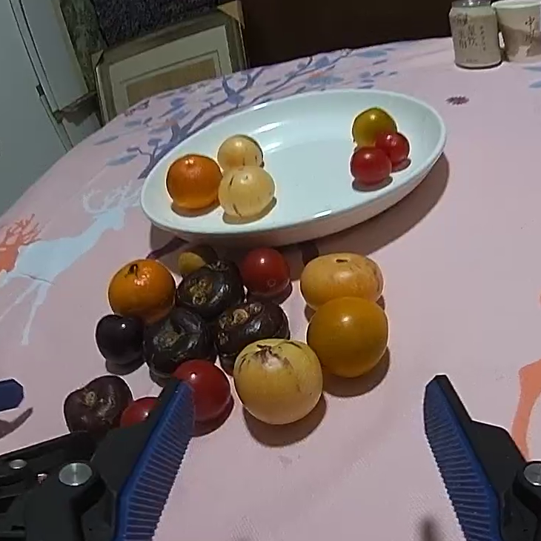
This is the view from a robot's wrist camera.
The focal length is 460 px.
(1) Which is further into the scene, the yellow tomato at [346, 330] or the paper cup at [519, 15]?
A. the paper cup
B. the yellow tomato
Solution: A
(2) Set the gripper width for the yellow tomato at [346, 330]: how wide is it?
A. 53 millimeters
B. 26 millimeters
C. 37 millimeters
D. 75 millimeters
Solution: C
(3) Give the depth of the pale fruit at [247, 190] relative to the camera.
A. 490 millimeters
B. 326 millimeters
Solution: B
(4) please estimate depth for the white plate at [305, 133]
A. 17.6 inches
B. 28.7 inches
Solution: A
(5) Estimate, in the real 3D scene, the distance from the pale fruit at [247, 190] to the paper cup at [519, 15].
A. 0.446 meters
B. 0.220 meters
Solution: A
